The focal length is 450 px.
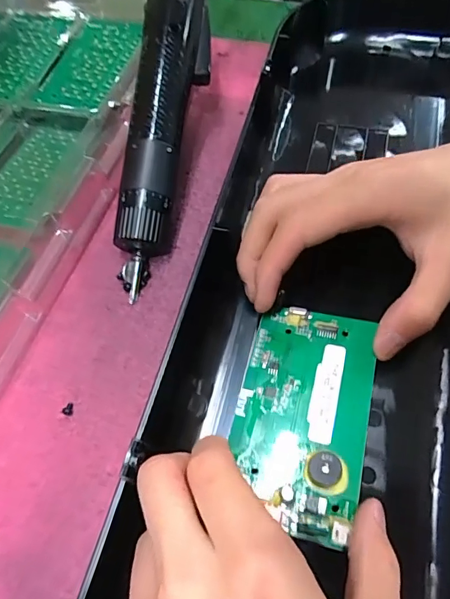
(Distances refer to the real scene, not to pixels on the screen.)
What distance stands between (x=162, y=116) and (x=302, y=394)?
7.22 inches

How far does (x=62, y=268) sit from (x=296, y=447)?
0.180 metres

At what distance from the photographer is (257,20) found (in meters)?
0.426

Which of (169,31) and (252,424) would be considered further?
(169,31)

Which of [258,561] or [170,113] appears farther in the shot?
[170,113]

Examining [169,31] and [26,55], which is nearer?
[169,31]

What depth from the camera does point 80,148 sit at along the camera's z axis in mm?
326

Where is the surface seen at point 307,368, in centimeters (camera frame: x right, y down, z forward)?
(4.1, 3.5, 22.2)

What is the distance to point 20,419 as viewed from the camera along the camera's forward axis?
0.771 feet

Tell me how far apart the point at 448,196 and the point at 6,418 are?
0.245 metres

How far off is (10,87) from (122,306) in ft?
0.720

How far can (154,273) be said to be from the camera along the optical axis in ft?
0.918

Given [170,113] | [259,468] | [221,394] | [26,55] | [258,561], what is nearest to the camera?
[258,561]

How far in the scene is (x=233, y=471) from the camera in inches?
6.11

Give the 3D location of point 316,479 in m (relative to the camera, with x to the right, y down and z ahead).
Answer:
(0.038, 0.076, 0.188)

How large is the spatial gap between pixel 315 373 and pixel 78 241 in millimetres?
173

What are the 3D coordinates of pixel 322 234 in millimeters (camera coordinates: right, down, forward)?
(46, -31, 215)

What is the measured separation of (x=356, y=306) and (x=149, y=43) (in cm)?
20.3

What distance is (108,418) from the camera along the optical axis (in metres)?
0.233

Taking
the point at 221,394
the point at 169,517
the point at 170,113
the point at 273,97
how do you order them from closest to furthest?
the point at 169,517
the point at 221,394
the point at 170,113
the point at 273,97

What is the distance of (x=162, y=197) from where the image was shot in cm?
26.9

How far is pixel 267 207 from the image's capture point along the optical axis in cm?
23.7

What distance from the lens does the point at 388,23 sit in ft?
1.144
